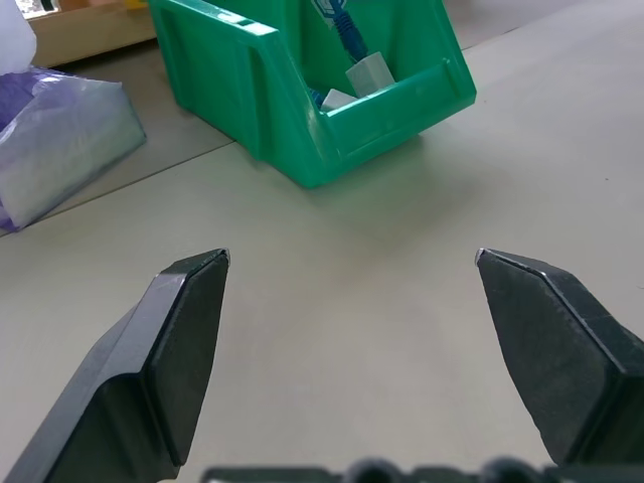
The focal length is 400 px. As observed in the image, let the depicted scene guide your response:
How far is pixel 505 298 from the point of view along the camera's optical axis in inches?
3.61

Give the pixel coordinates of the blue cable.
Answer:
[341, 22]

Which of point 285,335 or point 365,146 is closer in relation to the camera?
point 285,335

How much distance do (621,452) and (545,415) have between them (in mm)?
14

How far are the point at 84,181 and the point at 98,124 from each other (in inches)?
1.25

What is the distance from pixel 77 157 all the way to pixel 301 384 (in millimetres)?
166

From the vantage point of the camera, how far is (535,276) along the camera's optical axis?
0.080 metres

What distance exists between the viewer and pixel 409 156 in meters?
0.236

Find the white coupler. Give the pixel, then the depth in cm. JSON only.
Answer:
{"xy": [369, 73], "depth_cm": 23.5}

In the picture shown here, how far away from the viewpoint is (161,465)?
0.226 ft

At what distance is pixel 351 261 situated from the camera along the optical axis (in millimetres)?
179

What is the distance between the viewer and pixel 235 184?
0.219 metres

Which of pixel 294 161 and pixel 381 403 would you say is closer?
pixel 381 403

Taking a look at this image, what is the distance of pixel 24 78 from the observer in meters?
0.190

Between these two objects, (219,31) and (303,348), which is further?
(219,31)

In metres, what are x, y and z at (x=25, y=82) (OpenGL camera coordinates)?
(-0.143, 0.078, -0.189)

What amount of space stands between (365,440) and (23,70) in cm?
22.7

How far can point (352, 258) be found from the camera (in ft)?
0.592

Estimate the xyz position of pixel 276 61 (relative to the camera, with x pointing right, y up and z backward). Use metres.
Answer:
(-0.020, 0.081, -0.177)
